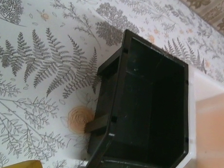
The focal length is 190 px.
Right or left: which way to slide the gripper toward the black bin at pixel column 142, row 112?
right

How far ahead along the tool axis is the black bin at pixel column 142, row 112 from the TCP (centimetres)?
20.9

